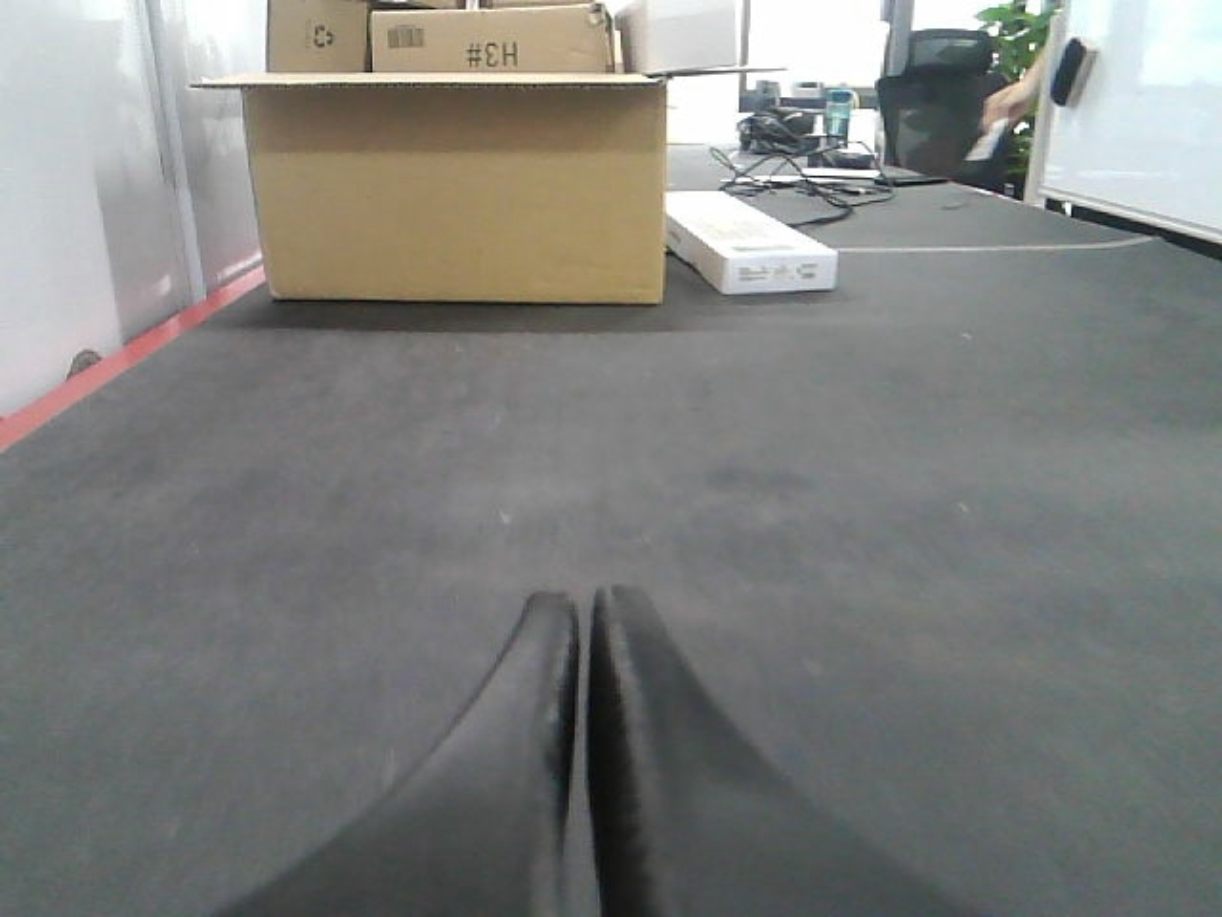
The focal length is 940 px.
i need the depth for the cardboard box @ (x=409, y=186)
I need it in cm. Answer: The cardboard box @ (x=409, y=186) sits about 100.6 cm away.
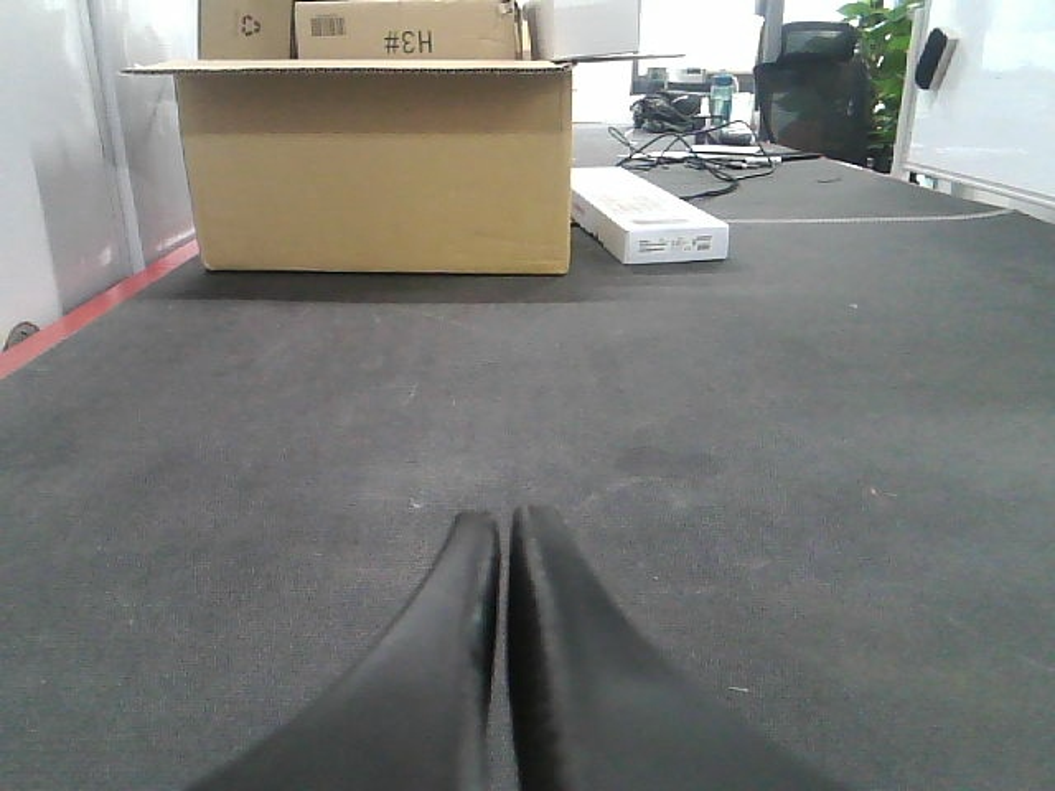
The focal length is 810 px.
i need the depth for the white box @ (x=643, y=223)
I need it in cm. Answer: The white box @ (x=643, y=223) sits about 104.5 cm away.
